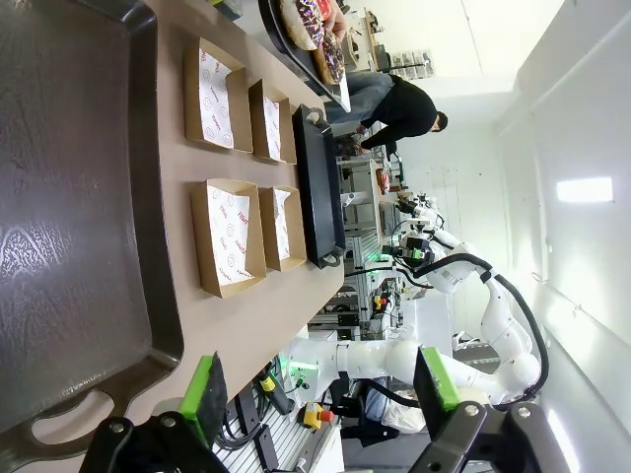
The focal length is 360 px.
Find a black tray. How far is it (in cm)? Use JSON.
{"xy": [318, 248], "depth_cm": 86.3}
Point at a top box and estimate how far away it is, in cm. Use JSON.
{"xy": [218, 135], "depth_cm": 47.9}
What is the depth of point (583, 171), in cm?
261.0
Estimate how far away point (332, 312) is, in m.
2.680
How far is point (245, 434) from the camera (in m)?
0.725
